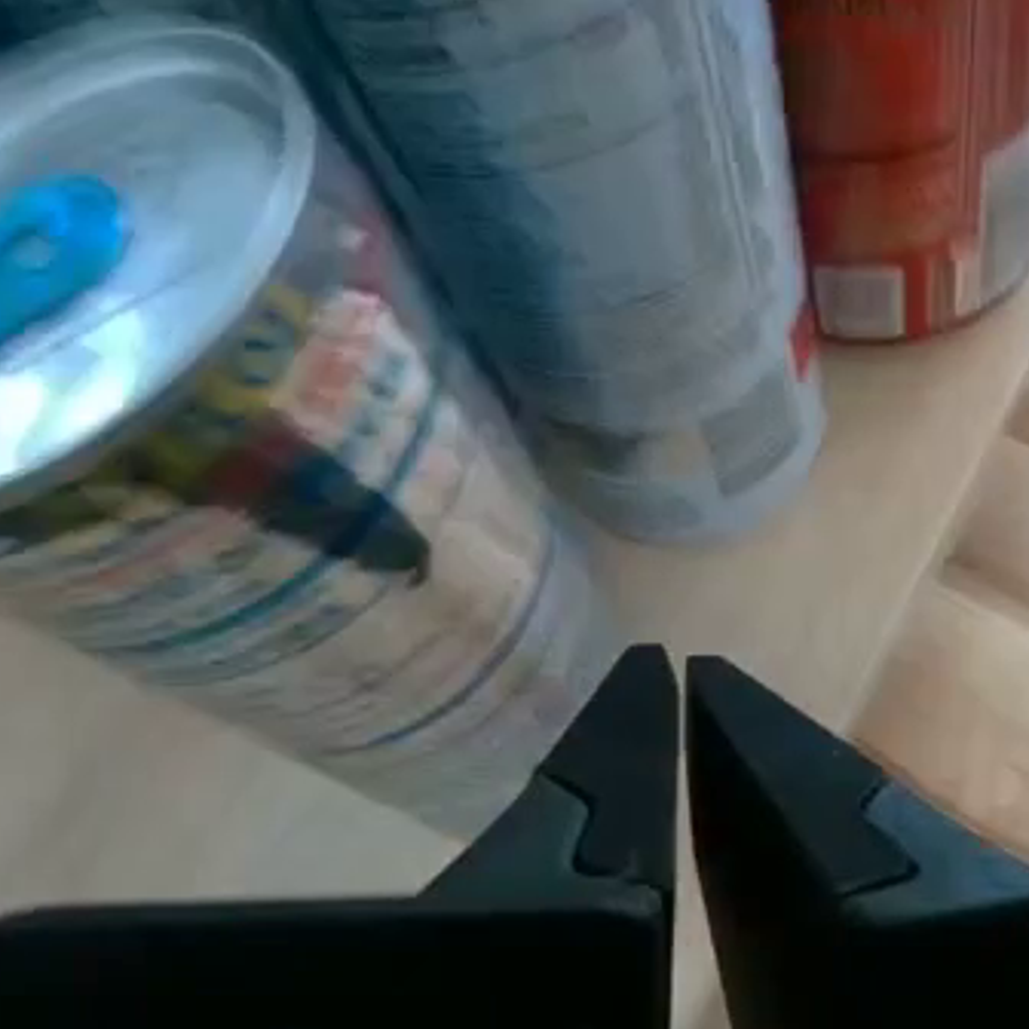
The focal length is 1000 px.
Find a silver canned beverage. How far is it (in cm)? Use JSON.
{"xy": [571, 84], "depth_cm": 10.7}
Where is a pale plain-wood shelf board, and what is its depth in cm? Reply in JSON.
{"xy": [59, 791], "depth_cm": 21.8}
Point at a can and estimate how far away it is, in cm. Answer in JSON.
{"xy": [926, 47], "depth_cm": 14.5}
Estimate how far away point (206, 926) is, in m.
0.035
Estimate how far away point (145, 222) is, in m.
0.088
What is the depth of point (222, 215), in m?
0.087
